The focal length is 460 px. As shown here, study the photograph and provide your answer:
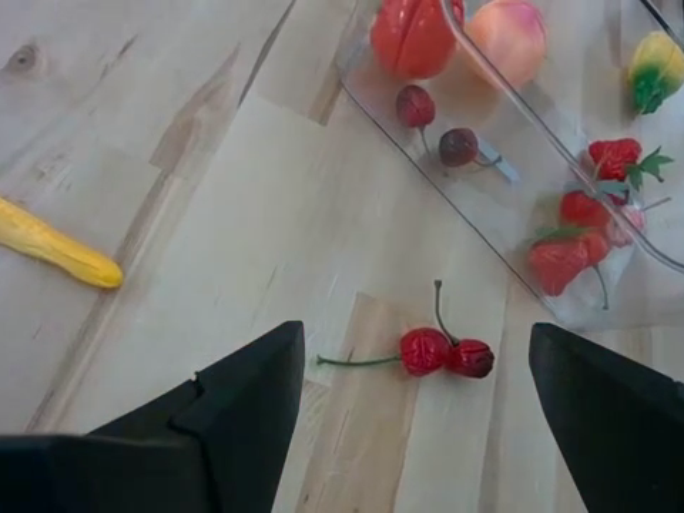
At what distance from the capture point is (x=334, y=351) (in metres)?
0.214

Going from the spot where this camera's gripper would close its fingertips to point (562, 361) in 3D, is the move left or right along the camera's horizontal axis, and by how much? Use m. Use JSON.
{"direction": "right", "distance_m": 0.025}

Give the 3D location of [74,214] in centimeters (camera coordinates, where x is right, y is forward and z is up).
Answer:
(-10.7, 19.3, 1.7)

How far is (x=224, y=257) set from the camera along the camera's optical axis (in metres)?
0.209

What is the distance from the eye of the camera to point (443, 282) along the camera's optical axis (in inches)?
9.76

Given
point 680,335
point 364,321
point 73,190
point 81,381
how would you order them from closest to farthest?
1. point 81,381
2. point 73,190
3. point 364,321
4. point 680,335

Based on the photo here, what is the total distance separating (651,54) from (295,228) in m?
0.350

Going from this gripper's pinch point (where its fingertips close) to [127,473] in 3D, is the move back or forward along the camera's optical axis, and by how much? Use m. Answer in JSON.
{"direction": "back", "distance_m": 0.064}

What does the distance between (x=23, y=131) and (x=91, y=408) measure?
0.115 m

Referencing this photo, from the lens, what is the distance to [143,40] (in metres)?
0.229

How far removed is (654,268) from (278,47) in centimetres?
22.9

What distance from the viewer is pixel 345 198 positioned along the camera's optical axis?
9.54 inches

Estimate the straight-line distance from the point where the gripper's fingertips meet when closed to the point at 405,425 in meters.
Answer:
0.122

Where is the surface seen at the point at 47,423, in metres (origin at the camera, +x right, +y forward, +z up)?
(-0.102, 0.168, -0.059)

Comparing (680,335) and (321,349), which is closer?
(321,349)

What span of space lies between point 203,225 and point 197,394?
0.490ft

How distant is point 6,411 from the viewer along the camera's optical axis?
165mm

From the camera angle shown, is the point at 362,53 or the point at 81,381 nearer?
the point at 81,381

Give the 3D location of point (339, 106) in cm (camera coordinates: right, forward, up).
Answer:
(-0.1, 26.1, 8.4)

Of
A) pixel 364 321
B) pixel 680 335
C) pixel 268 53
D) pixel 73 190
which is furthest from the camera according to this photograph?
pixel 680 335

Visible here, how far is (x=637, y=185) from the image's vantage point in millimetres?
311

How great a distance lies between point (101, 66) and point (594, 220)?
25.2 cm

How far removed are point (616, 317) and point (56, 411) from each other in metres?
0.277

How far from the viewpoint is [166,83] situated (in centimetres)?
22.7

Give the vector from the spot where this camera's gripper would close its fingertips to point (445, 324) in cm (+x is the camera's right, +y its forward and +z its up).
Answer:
(3.6, 13.2, -1.6)

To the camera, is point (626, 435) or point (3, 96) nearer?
point (626, 435)

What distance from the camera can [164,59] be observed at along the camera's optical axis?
23.0 centimetres
